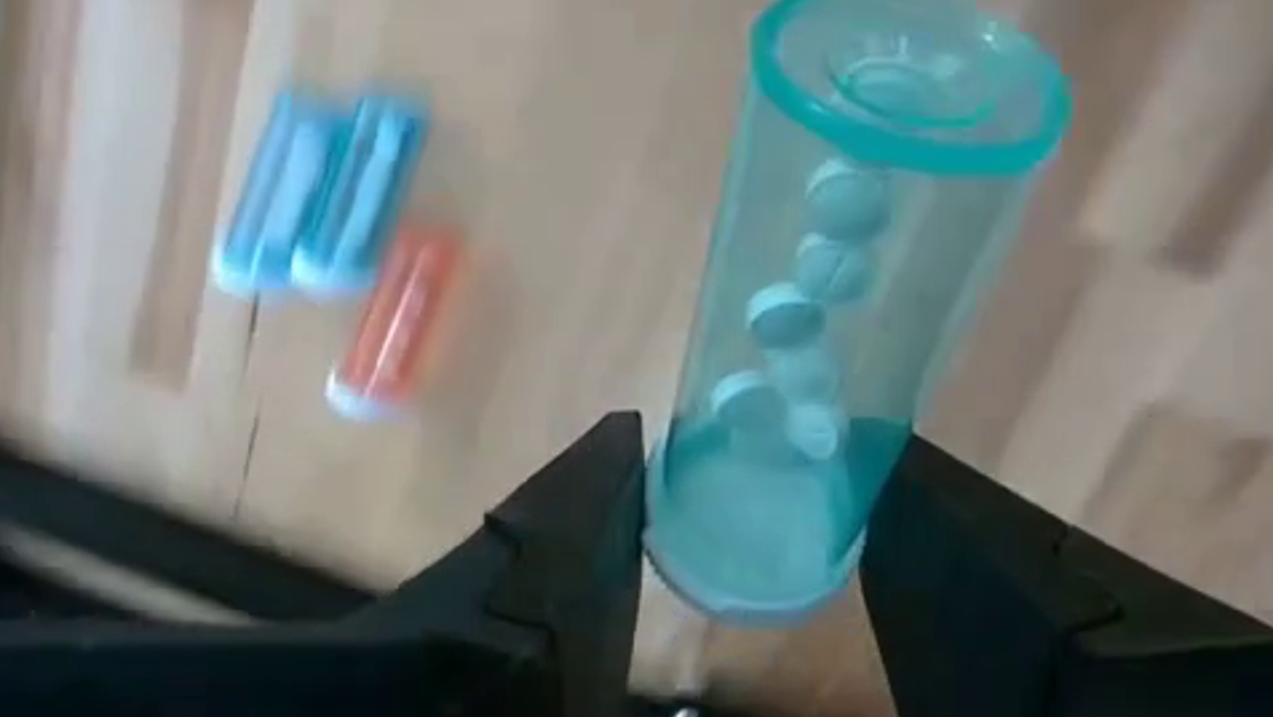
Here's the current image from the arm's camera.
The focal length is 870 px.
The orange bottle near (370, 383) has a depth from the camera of 316 mm.
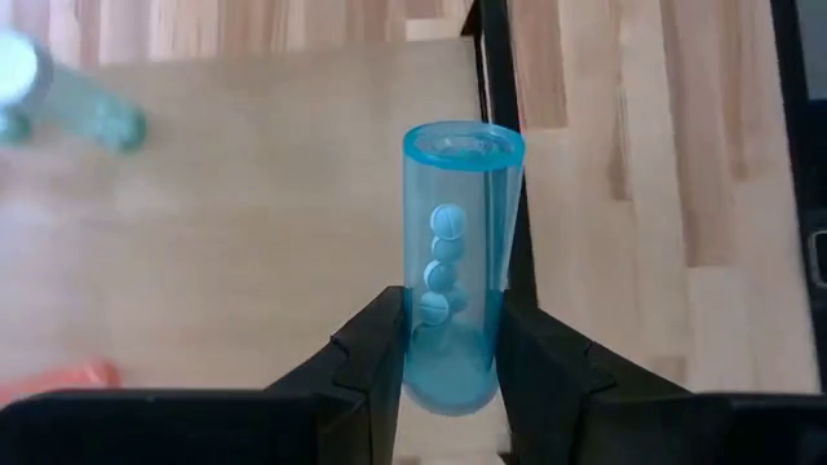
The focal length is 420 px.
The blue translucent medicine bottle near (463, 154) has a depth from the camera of 82 mm.
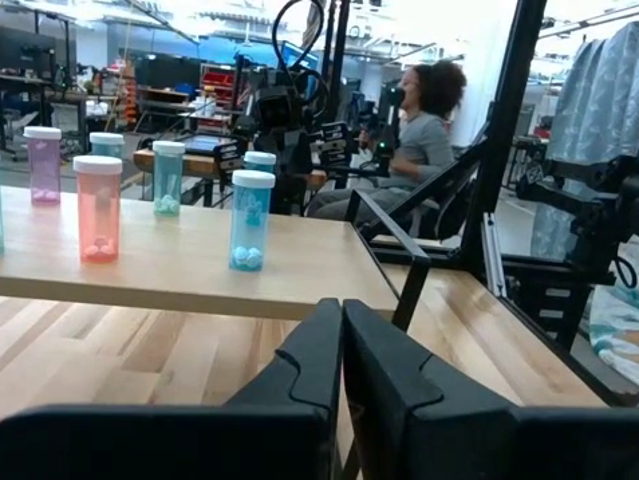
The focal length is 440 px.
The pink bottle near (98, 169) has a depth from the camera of 253 mm.
